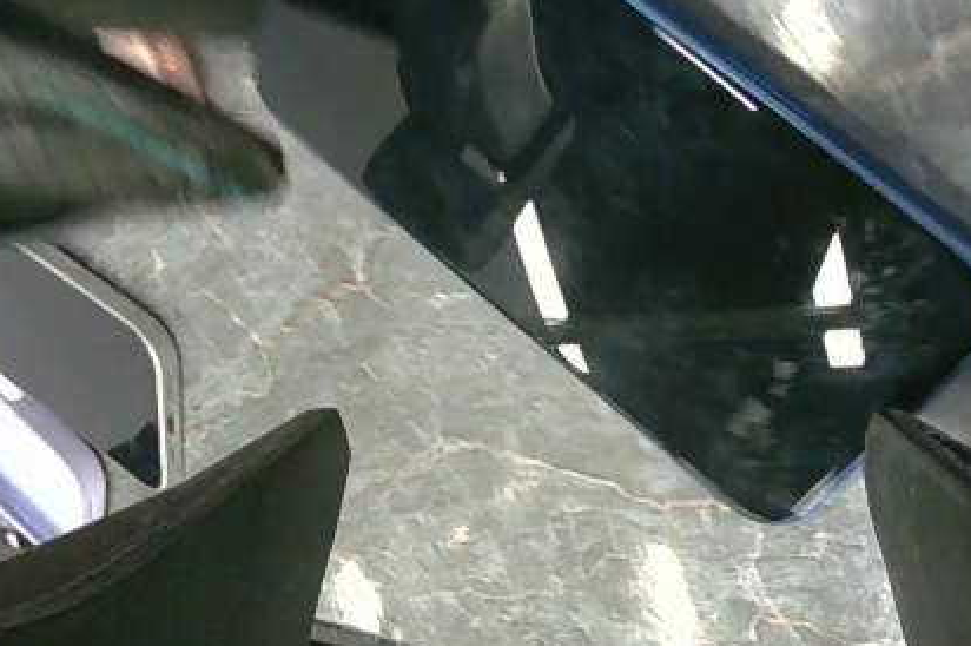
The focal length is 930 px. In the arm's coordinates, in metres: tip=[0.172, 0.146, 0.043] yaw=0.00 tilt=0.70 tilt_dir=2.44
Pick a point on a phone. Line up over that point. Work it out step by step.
Phone: pixel (616, 163)
Spot straight below the gripper: (689, 356)
Gap right in the image ≈ -0.016 m
Gap up in the image ≈ 0.035 m
Image right, in the arm's axes = (cos(yaw), sin(yaw)) = (cos(0.00), sin(0.00)) = (1.000, 0.000)
Image up, in the arm's axes = (-sin(yaw), cos(yaw)) = (0.000, 1.000)
Move = gap right × image right + gap up × image up = -0.016 × (1.000, 0.000) + 0.035 × (0.000, 1.000) = (-0.016, 0.035) m
New position = tip + move = (0.172, 0.146) + (-0.016, 0.035) = (0.156, 0.181) m
Distance to move = √((-0.016)² + 0.035²) = 0.038 m
Already lined up (within 0.02 m)? 0.038 ≥ 0.02, so no
